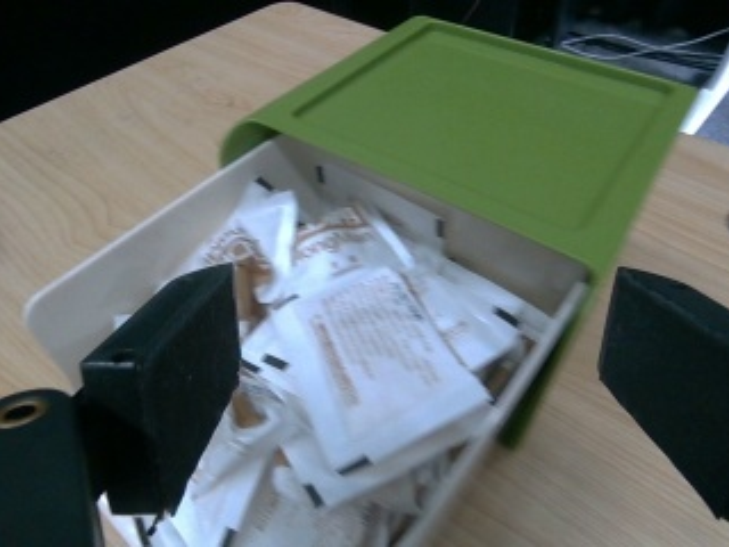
**Question:** From this vantage point, how far off is the packet tray at (x=76, y=299)? [cm] Don't use digits.
**Answer:** Seventeen centimetres.

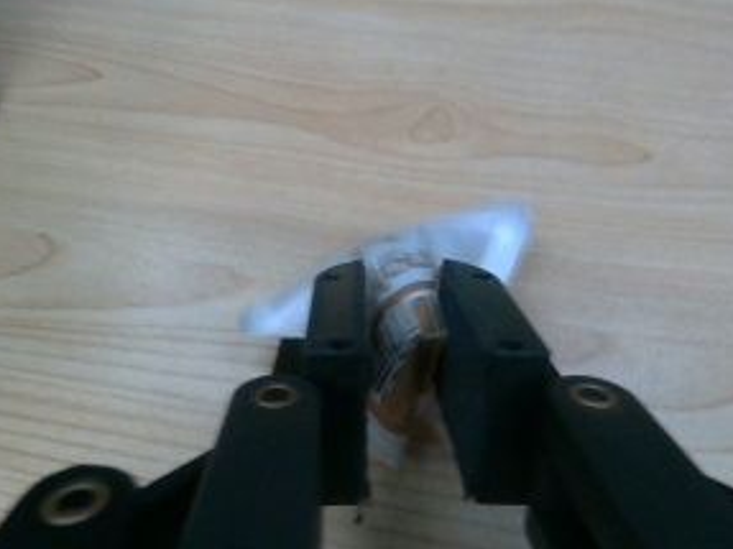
**Question:** From this vantage point, how far off is the table at (x=634, y=134)? [cm] Don't use digits.
**Answer:** Sixteen centimetres.

